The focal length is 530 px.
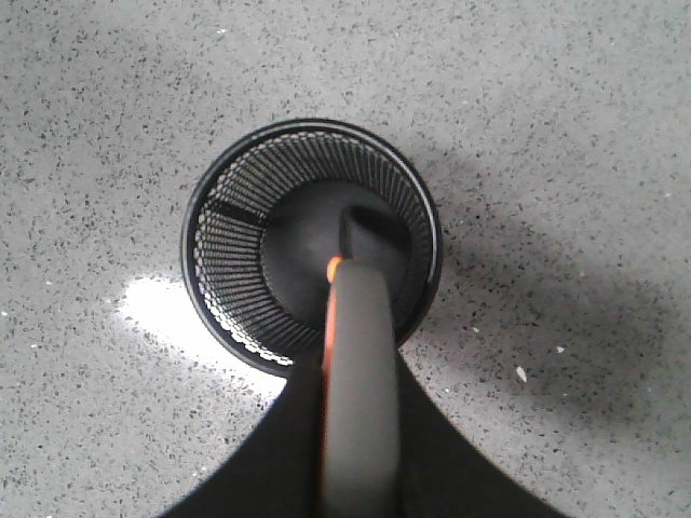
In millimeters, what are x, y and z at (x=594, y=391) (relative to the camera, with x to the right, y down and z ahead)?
(121, 71, 263)

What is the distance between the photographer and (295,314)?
26.9 centimetres

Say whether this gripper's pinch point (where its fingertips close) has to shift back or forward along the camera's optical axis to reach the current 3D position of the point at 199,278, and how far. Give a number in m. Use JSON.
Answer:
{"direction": "forward", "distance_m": 0.070}

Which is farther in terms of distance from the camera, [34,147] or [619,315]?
[34,147]

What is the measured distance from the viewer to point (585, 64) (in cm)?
27.2

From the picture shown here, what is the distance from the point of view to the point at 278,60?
0.930 feet

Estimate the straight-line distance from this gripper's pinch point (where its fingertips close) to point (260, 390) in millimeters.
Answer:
169

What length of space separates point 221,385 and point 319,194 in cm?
11.2

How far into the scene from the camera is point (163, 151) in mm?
285

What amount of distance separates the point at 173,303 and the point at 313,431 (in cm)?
21.6

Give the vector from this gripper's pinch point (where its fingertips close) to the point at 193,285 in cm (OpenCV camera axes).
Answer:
(-5.5, -1.9, 6.6)

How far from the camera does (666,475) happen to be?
25.8 cm

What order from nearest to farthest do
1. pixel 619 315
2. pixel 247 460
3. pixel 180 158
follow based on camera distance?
pixel 247 460, pixel 619 315, pixel 180 158

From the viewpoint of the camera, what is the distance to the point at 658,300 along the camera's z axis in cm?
26.3

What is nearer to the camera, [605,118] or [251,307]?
[251,307]

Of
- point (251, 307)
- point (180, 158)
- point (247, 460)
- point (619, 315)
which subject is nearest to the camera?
point (247, 460)

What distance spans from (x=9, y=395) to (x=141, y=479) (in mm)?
85

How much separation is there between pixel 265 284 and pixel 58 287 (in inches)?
4.47

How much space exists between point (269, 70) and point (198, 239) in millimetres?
132

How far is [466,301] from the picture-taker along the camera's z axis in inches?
10.63

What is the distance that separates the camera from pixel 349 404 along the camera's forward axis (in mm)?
77

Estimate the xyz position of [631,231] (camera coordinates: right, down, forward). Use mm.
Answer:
(140, -8, 266)

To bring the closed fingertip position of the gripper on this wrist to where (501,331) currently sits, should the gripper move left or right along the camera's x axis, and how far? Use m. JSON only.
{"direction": "right", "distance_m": 0.076}

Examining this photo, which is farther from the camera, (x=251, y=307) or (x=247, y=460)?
(x=251, y=307)

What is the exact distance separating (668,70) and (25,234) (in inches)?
13.64

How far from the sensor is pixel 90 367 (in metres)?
0.28

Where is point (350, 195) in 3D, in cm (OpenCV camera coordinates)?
(0.0, -2.7, 27.1)
